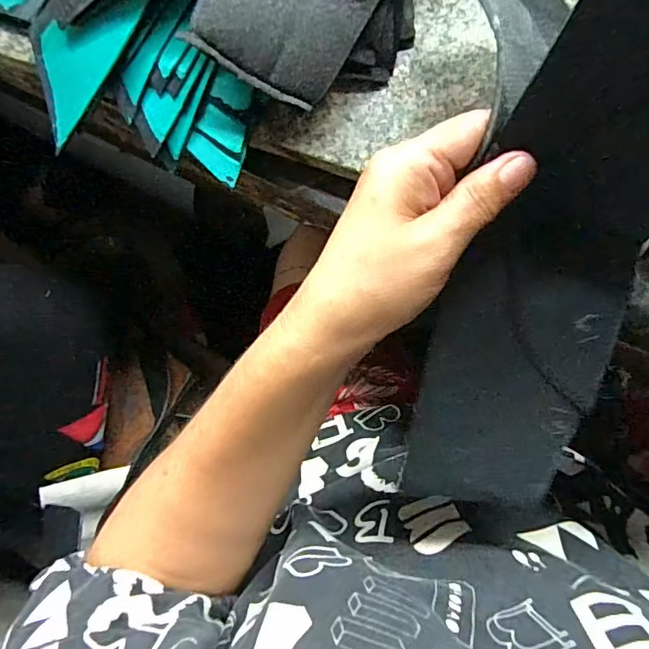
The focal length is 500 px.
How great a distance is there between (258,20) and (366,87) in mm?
77

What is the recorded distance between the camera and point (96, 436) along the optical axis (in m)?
0.52

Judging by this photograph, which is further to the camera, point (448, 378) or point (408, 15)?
point (408, 15)

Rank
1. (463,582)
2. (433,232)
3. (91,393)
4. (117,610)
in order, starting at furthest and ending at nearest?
1. (91,393)
2. (463,582)
3. (117,610)
4. (433,232)

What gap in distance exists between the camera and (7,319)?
44.8 centimetres

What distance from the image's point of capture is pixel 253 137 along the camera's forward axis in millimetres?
309

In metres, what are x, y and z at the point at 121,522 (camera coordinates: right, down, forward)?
(-0.109, 0.105, 0.283)

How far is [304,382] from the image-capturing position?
225 millimetres

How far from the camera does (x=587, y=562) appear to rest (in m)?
0.28

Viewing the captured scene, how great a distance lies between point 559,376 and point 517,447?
0.136ft

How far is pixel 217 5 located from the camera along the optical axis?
0.26m

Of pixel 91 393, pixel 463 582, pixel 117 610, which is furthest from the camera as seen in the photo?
pixel 91 393

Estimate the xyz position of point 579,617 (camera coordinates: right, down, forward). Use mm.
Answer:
(119, 134, 238)

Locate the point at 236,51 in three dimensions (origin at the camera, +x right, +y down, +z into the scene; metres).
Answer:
(-0.047, -0.150, 0.263)

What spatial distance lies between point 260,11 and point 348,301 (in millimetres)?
172

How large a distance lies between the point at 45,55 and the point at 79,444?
35.0 centimetres

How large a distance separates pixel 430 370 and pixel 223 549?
5.67 inches

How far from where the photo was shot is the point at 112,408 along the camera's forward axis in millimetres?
550

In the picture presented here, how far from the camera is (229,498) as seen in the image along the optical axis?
26.0 cm

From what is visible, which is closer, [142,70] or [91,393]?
[142,70]

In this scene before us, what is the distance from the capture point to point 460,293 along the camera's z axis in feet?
0.80

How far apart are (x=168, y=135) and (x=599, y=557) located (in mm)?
350

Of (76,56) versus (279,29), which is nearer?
(279,29)
